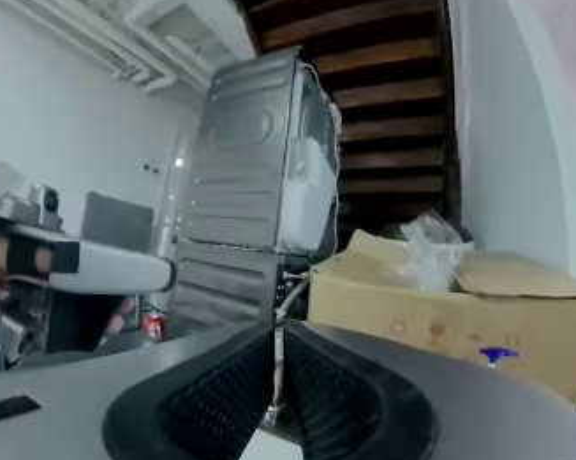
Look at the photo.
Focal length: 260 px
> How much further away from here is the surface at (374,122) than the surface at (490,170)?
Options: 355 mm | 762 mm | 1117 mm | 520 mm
762 mm
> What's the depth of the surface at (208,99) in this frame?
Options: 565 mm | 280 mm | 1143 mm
1143 mm
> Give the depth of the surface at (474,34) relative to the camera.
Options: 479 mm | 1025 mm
1025 mm
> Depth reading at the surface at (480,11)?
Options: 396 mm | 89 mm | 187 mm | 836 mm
836 mm
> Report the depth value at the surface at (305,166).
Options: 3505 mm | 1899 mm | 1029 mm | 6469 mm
1029 mm
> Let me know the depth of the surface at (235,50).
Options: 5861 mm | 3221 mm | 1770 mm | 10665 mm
1770 mm
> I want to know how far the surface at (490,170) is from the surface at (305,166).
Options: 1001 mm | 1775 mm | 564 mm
1001 mm
